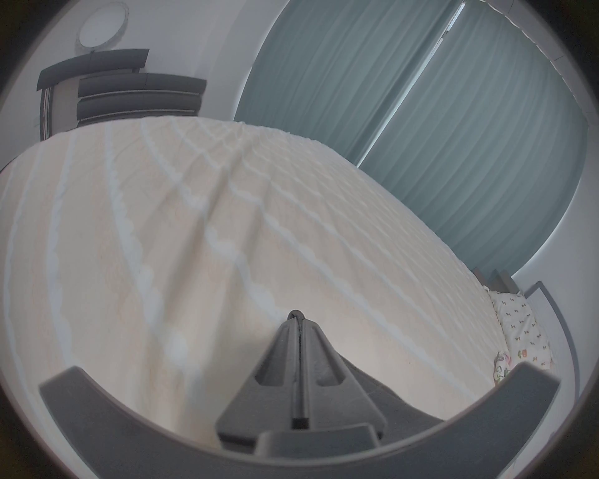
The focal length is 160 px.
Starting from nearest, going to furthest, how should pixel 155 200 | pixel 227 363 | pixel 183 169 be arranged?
pixel 227 363, pixel 155 200, pixel 183 169

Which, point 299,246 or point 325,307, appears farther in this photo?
point 299,246

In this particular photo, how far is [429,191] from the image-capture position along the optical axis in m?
1.006

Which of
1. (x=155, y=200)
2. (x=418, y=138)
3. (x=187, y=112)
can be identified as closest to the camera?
(x=155, y=200)

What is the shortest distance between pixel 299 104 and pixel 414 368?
177.4 cm

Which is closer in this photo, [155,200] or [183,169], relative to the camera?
[155,200]

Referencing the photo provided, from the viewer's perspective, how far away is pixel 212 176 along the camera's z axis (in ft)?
0.650

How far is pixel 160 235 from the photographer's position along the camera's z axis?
0.112 metres

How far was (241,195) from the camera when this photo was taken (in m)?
0.199

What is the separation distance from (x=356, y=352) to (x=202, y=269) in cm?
14.8

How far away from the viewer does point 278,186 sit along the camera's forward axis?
0.264 m

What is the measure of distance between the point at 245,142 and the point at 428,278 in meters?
0.543

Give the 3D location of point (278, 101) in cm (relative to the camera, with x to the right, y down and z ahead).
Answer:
(-19.8, -135.7, 129.4)

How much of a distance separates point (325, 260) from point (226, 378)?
0.150 meters

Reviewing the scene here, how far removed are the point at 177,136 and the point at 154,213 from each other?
24.5 cm

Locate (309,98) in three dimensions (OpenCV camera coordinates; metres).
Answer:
(0.096, -1.253, 1.155)

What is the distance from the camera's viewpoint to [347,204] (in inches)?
13.99

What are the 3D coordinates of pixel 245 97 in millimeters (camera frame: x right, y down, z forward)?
(-608, -1629, 1428)

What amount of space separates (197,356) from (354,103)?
156.6 centimetres

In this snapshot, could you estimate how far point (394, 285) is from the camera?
0.220 metres

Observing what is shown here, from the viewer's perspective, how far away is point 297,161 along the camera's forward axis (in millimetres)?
421

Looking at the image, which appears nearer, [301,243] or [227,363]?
[227,363]

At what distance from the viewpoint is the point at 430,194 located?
1.013 metres
